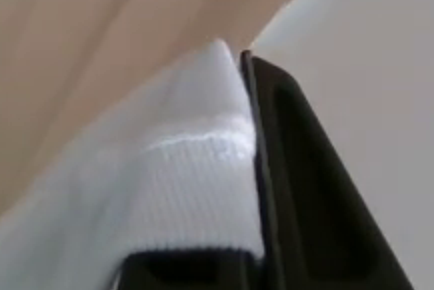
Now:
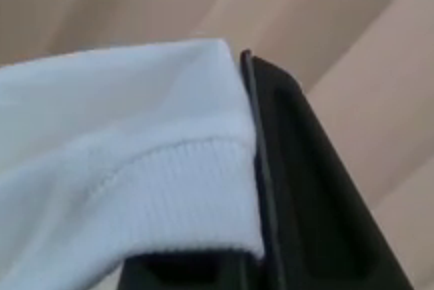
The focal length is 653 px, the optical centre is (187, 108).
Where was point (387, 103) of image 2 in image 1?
out of view
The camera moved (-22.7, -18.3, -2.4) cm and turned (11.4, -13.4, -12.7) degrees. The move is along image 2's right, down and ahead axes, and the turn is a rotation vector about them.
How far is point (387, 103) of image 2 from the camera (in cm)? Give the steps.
Match in image 1: out of view, so can't triangulate
Depth by eye ≈ 74.8 cm
